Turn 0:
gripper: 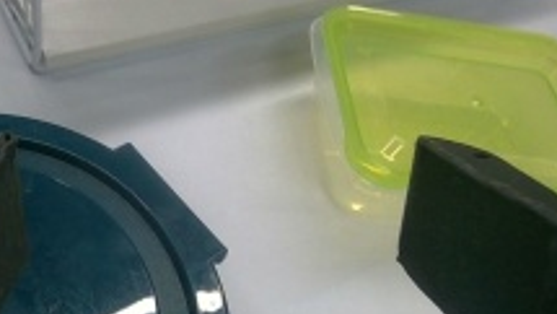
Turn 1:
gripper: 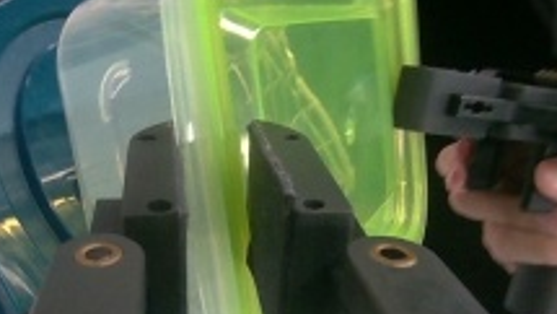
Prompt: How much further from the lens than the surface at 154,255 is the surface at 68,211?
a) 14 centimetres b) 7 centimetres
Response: b

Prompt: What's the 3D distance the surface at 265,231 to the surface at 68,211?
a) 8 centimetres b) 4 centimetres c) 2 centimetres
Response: a

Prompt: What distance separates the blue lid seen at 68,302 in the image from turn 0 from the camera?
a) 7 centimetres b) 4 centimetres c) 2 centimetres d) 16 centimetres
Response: d

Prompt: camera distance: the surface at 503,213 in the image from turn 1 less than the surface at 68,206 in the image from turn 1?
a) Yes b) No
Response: b

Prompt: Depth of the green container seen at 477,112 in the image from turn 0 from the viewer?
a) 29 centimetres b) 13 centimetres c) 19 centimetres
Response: a

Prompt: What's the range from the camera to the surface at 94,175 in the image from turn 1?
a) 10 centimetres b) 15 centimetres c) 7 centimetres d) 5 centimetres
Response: b

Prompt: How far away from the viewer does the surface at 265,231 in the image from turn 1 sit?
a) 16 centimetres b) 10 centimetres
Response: b

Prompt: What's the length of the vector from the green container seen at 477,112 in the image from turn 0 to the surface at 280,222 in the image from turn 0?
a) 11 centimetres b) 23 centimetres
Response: a

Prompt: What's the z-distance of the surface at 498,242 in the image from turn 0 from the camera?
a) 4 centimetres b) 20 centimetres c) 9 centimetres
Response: c

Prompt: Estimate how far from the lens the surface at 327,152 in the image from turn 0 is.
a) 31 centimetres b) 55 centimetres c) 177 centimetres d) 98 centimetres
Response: a

